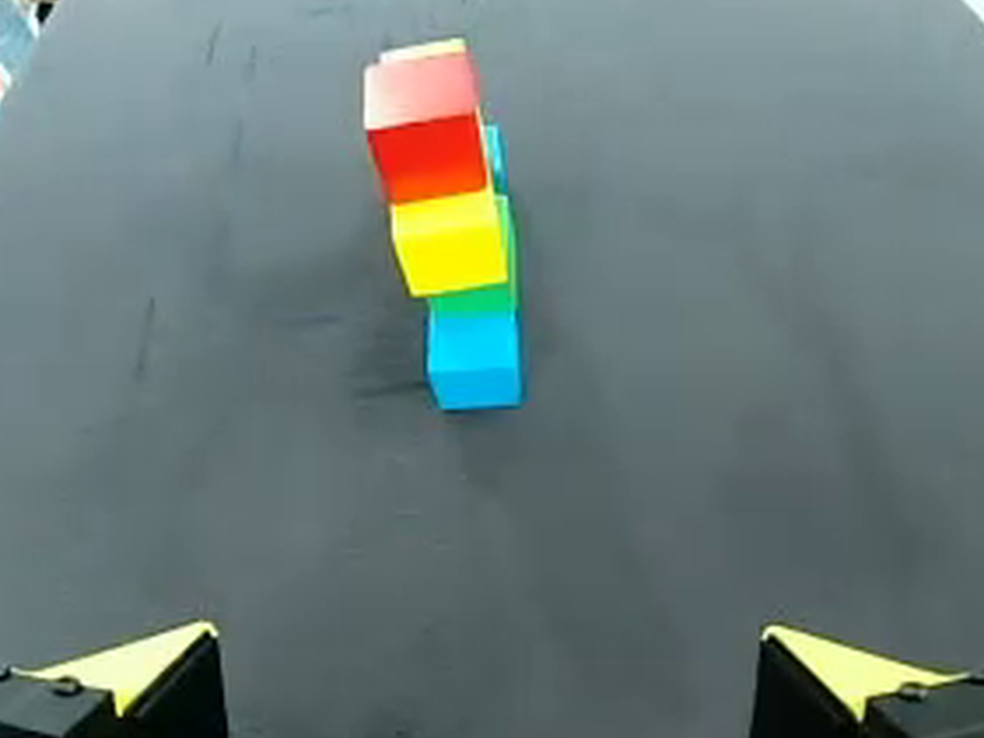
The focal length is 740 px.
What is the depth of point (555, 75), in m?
0.364
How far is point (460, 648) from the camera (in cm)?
23.6
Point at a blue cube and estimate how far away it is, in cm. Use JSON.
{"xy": [470, 344], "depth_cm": 25.5}
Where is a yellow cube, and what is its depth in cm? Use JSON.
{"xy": [446, 239], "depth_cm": 21.0}
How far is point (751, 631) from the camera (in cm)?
22.7
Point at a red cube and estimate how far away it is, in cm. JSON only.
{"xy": [425, 106], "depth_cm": 19.0}
